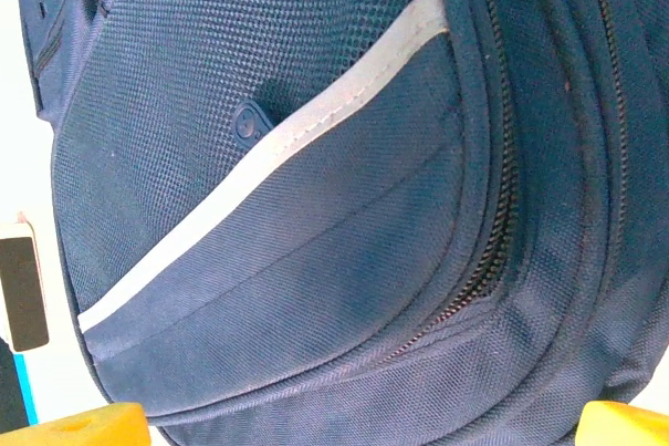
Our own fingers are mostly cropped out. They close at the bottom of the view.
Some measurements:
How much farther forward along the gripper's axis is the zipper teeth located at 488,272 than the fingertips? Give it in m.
0.013 m.

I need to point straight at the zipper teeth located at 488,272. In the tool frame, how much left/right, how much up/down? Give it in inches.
Right: 1.1 in, up: 1.2 in.

